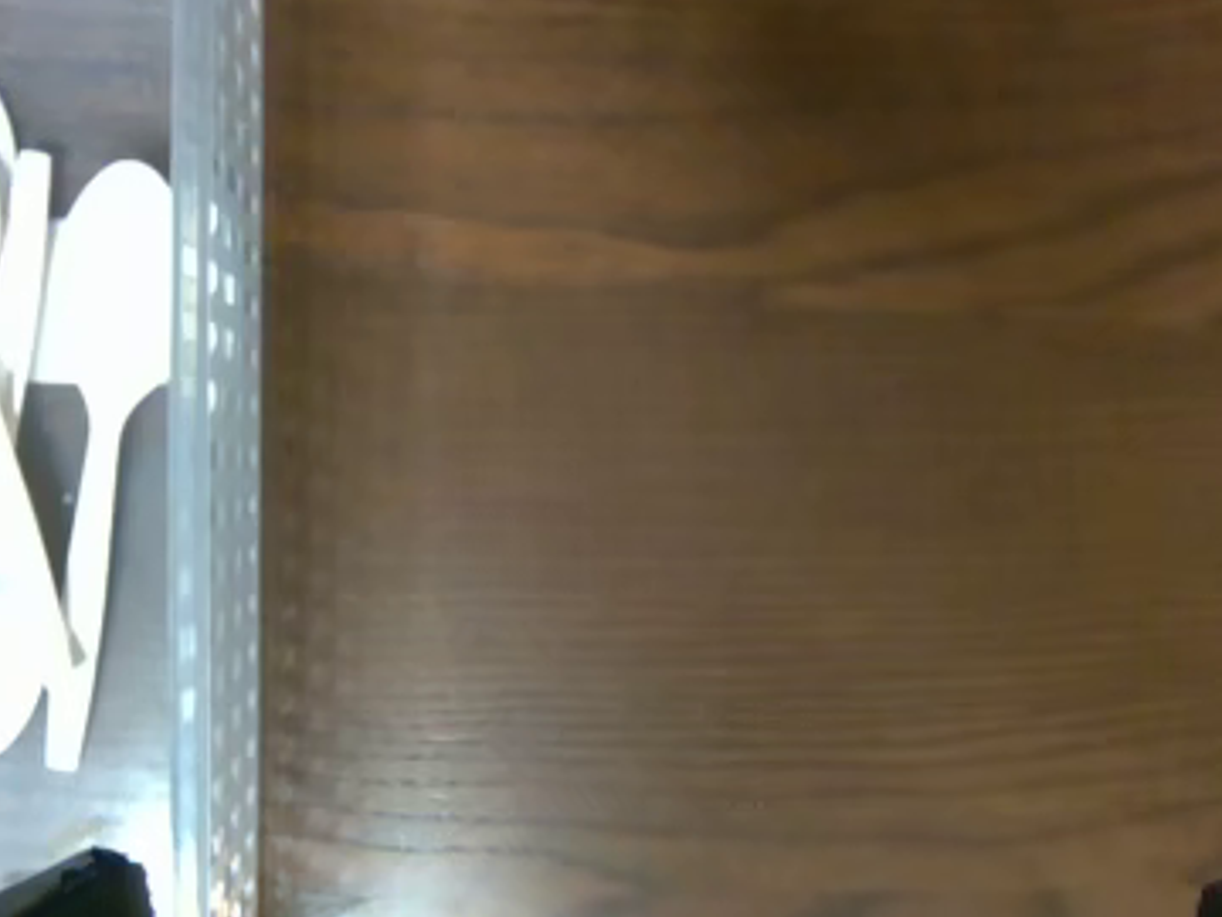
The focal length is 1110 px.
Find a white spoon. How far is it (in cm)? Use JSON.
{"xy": [110, 280], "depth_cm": 30.1}
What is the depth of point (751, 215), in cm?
32.7
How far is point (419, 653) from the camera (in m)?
0.326
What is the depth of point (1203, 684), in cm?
35.2
